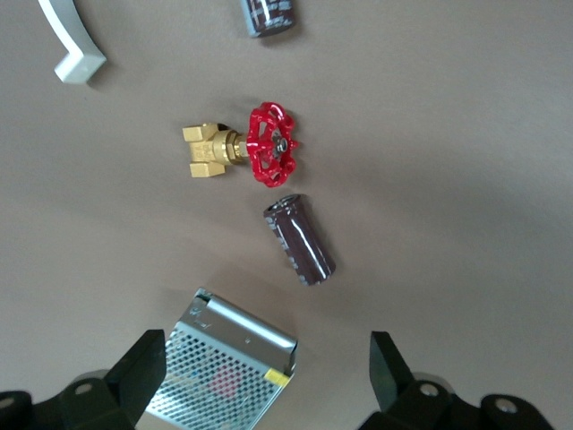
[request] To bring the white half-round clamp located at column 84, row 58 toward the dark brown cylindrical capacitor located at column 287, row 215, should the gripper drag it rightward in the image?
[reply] yes
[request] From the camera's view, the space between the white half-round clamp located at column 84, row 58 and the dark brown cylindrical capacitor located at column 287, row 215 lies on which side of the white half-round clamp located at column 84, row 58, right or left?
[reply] right
